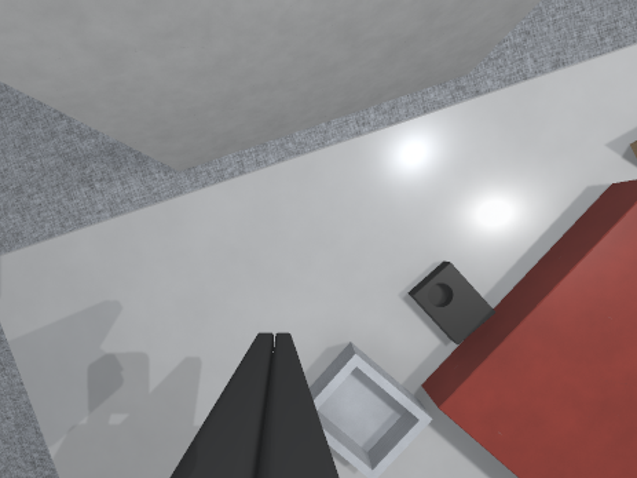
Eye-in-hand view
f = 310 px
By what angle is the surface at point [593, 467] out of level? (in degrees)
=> 0 deg
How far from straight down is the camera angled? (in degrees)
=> 2 deg
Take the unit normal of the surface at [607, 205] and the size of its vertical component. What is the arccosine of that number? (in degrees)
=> 90 deg
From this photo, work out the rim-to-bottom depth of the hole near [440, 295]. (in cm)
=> 0.9cm
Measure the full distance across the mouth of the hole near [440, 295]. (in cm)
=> 2.3cm
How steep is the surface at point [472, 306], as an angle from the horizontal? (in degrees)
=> 0 deg
